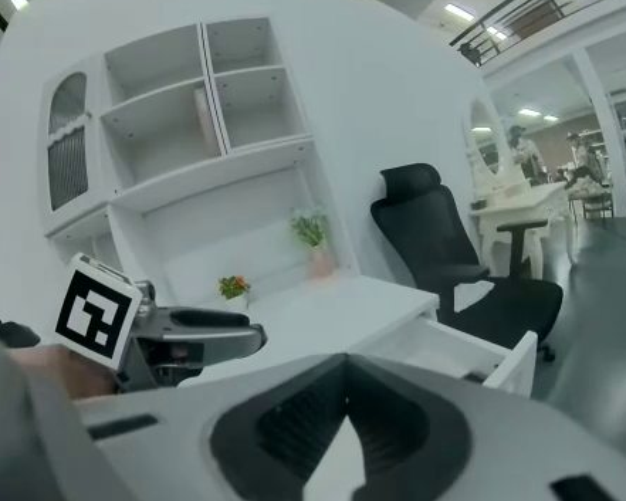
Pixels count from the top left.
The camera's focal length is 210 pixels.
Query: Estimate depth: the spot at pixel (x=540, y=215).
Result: 81.9 cm
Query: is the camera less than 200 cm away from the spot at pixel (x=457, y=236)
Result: Yes
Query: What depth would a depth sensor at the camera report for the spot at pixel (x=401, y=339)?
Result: 47.2 cm
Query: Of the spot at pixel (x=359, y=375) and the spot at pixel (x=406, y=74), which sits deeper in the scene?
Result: The spot at pixel (x=406, y=74)
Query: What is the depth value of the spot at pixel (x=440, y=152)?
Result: 112.9 cm
